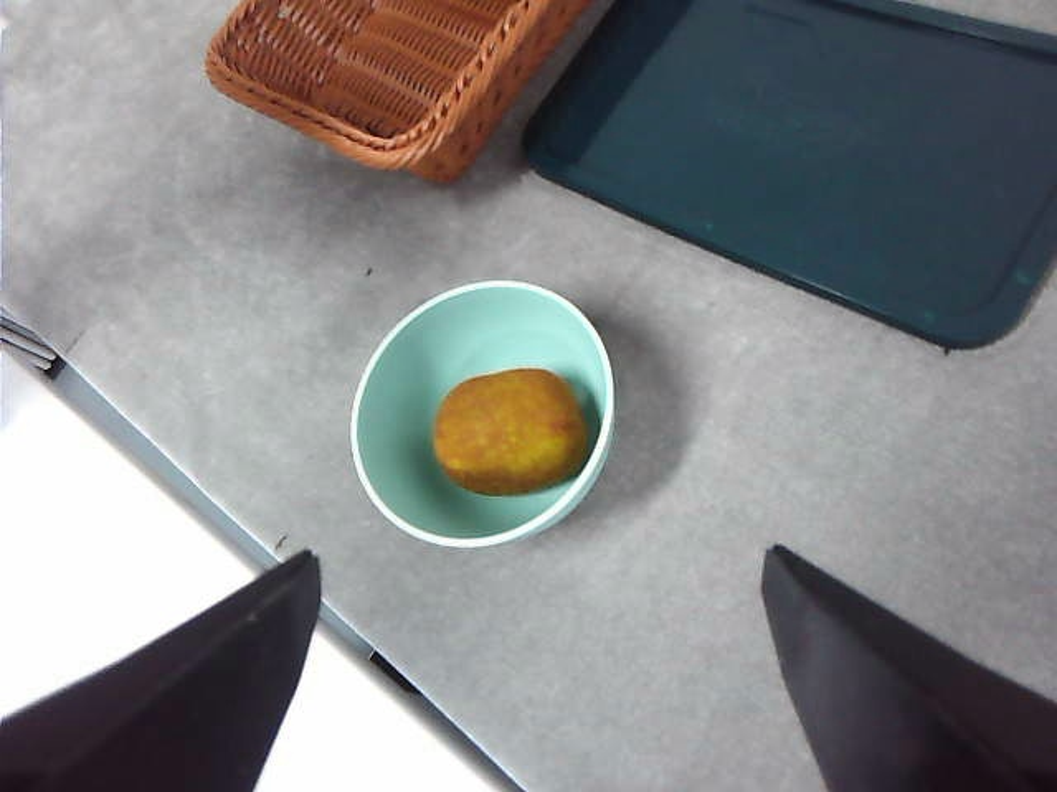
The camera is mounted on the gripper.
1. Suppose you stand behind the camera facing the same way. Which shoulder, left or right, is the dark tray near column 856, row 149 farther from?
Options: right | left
left
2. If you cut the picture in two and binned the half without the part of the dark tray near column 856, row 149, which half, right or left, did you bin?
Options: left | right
left
